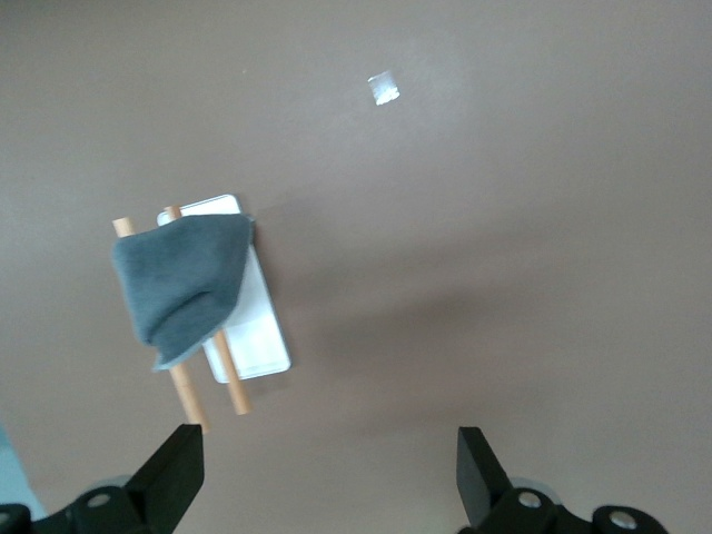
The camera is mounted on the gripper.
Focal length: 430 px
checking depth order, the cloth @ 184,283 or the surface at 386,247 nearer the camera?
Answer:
cloth @ 184,283
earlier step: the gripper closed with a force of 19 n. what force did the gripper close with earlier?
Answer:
it closed with a force of 19 n.
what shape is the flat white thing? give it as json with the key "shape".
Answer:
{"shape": "rectangle with rounded corners"}
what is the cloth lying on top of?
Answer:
the cloth is lying across two wooden sticks and a white flat object.
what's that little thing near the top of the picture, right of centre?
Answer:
a small shiny silvery square
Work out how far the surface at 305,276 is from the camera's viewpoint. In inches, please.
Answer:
21.7
